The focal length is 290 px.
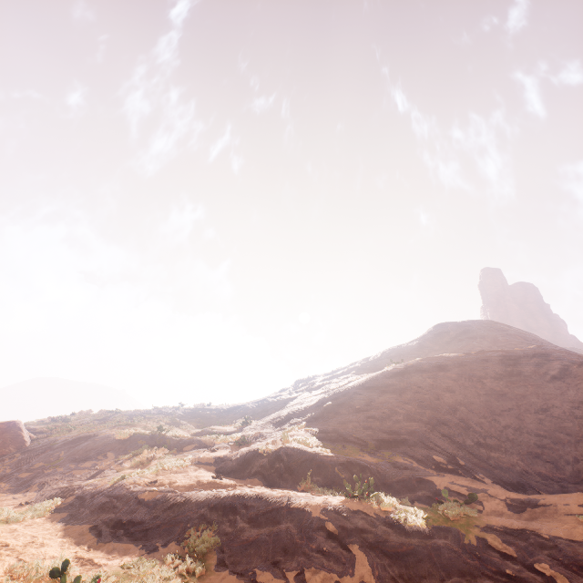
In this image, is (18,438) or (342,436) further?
(18,438)

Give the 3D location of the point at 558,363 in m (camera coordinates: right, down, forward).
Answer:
(13.29, 3.56, 14.49)

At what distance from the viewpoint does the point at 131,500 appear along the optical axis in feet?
27.3

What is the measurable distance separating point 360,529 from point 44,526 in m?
8.60

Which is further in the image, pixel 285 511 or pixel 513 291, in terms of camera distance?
pixel 513 291

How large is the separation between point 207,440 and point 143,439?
3.79m

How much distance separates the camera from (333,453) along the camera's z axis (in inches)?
407

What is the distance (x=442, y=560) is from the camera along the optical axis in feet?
16.5

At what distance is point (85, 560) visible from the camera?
5.99m

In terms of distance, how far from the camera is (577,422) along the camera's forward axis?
1178cm

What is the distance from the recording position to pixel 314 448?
34.4 ft

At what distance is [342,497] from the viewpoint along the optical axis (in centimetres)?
692

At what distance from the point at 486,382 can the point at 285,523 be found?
42.5ft

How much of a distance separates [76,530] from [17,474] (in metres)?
9.35

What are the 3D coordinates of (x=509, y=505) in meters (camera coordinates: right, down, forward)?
(5.36, 5.25, 7.17)

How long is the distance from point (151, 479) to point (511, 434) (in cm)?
1395

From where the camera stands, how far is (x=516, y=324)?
72.4 metres

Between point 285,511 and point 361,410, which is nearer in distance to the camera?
point 285,511

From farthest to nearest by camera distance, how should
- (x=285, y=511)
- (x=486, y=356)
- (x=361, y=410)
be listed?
(x=486, y=356) → (x=361, y=410) → (x=285, y=511)

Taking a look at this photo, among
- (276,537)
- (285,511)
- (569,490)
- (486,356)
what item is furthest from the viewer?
(486,356)

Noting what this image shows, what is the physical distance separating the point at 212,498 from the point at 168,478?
345 cm

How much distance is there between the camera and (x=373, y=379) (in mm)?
17125

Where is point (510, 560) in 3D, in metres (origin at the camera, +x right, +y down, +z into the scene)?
(3.69, 4.53, 4.91)
